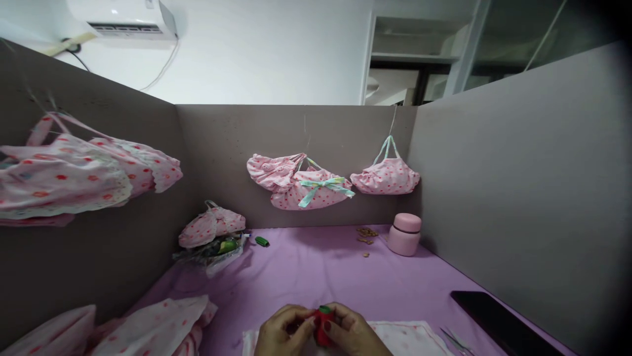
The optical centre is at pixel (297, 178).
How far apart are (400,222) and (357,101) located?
220.5 cm

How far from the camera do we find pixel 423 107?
0.501 m

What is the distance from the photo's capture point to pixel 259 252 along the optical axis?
49.4 cm

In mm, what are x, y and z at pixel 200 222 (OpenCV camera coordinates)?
(-301, 183, 478)

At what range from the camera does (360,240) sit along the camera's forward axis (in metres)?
0.557

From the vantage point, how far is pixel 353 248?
1.686 ft

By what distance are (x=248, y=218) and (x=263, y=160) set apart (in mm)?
328

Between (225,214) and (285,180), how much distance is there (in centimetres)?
28.2

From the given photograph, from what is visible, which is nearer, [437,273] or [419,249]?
[437,273]

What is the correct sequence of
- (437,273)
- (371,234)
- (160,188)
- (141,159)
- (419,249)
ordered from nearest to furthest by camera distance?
(141,159) < (160,188) < (437,273) < (419,249) < (371,234)

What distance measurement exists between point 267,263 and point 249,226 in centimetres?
23.3

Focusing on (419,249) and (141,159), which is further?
(419,249)

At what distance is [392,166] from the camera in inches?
19.41

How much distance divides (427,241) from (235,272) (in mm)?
611

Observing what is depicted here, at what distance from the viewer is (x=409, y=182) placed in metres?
0.505

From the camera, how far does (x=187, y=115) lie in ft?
1.573

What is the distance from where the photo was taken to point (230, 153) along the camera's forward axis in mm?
526

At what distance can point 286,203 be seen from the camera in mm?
479

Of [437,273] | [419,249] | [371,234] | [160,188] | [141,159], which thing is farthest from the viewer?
[371,234]

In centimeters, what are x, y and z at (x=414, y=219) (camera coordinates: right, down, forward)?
(35.5, 16.5, 46.5)

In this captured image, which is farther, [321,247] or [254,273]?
[321,247]

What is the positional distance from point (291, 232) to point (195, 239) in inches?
12.66

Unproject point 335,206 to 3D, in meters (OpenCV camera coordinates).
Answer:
(0.159, 0.154, 0.639)
